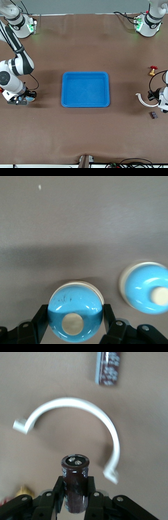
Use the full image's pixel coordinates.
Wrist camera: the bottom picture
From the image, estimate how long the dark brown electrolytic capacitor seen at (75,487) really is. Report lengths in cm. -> about 6.6 cm
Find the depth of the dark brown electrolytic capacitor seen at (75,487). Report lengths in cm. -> about 14.1 cm
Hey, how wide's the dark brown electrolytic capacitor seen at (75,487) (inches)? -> about 1.0 in
